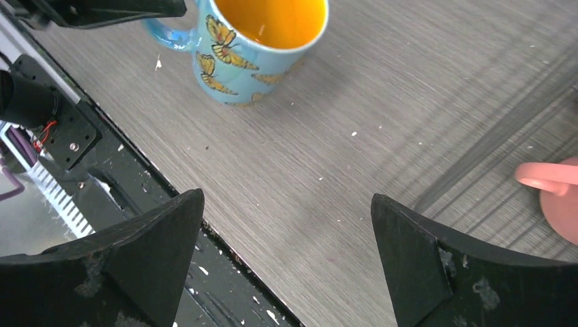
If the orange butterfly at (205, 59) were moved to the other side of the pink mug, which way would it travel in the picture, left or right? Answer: right
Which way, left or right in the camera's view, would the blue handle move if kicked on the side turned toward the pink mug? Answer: left
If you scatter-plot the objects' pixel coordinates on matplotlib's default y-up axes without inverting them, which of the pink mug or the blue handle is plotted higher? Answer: the pink mug
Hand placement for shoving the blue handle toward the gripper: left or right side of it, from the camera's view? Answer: left
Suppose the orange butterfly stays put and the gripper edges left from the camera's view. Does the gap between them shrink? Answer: yes
